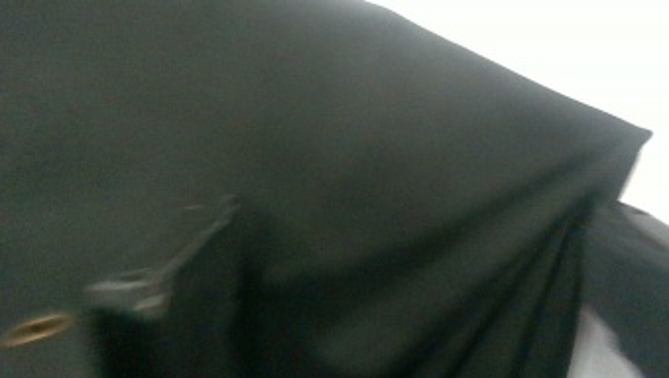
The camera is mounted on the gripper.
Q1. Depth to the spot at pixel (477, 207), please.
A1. About 98mm from the camera.

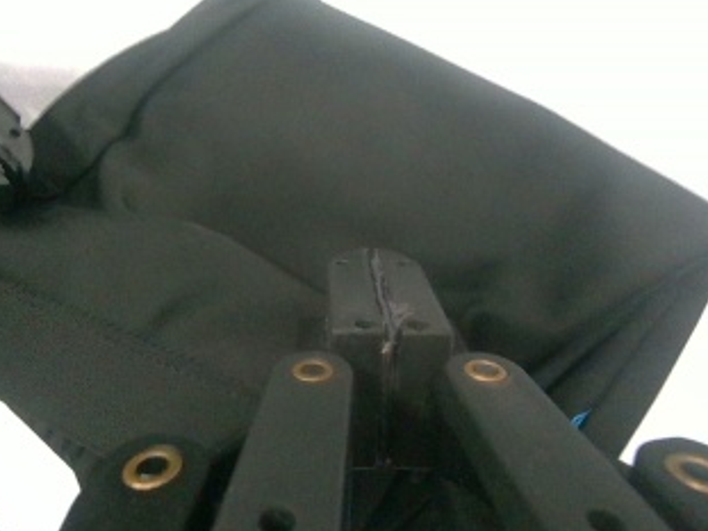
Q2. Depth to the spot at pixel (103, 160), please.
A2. About 179mm from the camera.

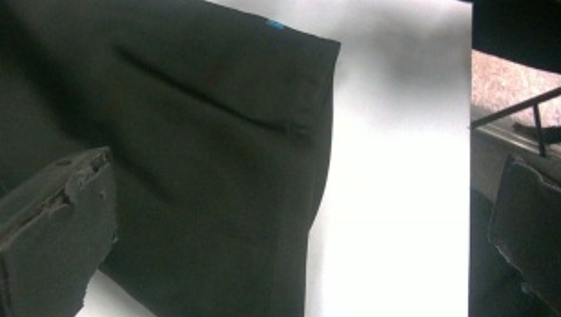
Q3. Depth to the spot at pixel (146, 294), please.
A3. About 146mm from the camera.

